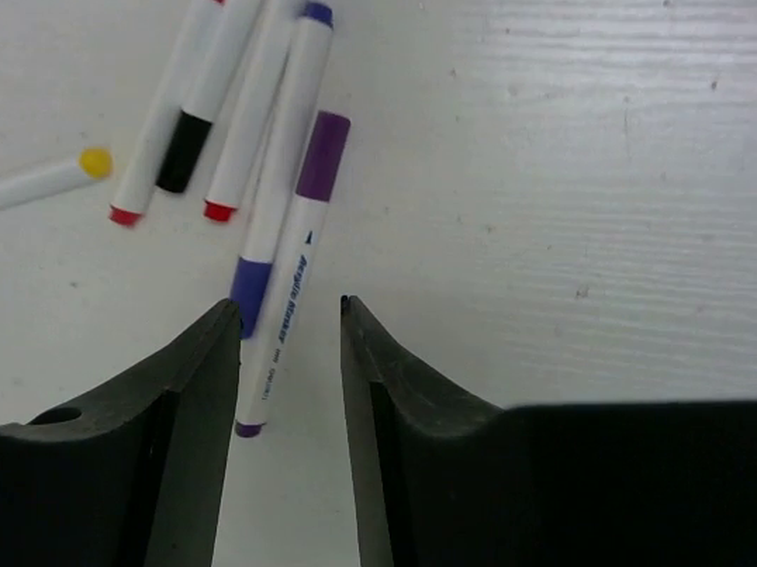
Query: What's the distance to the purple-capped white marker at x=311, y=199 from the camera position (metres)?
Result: 0.195 m.
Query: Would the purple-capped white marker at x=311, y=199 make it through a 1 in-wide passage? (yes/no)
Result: Yes.
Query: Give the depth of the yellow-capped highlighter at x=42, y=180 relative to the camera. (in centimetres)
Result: 23.0 cm.
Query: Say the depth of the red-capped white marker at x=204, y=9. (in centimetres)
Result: 19.9 cm.
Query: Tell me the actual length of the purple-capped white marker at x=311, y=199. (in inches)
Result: 4.9 in.
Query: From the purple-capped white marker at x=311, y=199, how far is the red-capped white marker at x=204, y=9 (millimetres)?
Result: 79 mm.
